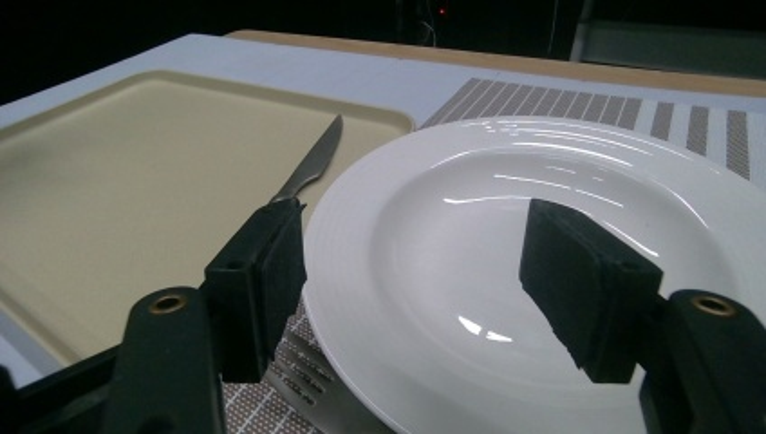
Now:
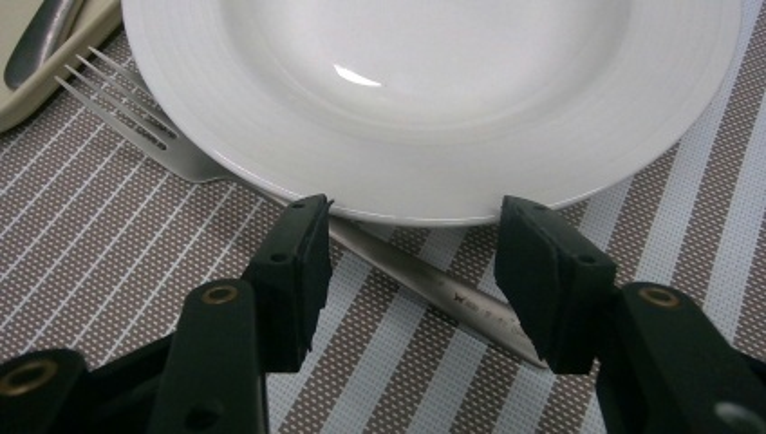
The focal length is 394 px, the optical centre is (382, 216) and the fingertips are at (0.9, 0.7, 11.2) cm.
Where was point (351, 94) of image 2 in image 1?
[480, 346]
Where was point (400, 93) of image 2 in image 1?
[532, 347]
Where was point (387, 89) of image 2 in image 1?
[518, 344]
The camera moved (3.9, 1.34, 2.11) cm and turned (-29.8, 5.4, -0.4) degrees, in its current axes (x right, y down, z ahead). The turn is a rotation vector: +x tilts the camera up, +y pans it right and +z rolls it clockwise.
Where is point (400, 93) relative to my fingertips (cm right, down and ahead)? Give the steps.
In image 1: (532, 347)
Lens distortion: small
Without the rotation = (532, 347) rotated by (29.8, -5.4, 0.4) degrees = (486, 136)
Disparity in x = 486 - 400 = 86 px
Pixels from centre = 486 - 382 = 104 px
Depth = (focal length * move right - pixels from centre * move ahead) / disparity = (394 * 3.9 - 104 * 2.11) / 86 = (1536.6 - 219.44) / 86 = 1317.16 / 86 = 15.3 cm
Right of the camera = (x - centre x) * depth / focal length = (400 - 382) * 15.3 / 394 = 0.7 cm
Down from the camera = (y - centre y) * depth / focal length = (93 - 216) * 15.3 / 394 = -4.8 cm
Offset = (right, down, depth) - fingertips = (0.7, -4.8, 15.3) - (0.9, 0.7, 11.2) = (-0.2, -5.5, 4.1) cm
Between the fingers? no
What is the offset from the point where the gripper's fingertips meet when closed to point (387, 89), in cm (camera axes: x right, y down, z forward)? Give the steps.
In image 1: (518, 344)
Lens distortion: small
Without the rotation = (518, 344) rotated by (29.8, -5.4, 0.4) degrees = (474, 134)
Disparity in x = 474 - 387 = 87 px
Pixels from centre = 474 - 382 = 92 px
Depth = (focal length * move right - pixels from centre * move ahead) / disparity = (394 * 3.9 - 92 * 2.11) / 87 = (1536.6 - 194.12) / 87 = 1342.48 / 87 = 15.4 cm
Right of the camera = (x - centre x) * depth / focal length = (387 - 382) * 15.4 / 394 = 0.2 cm
Down from the camera = (y - centre y) * depth / focal length = (89 - 216) * 15.4 / 394 = -5.0 cm
Offset = (right, down, depth) - fingertips = (0.2, -5.0, 15.4) - (0.9, 0.7, 11.2) = (-0.7, -5.7, 4.2) cm
Between the fingers? no
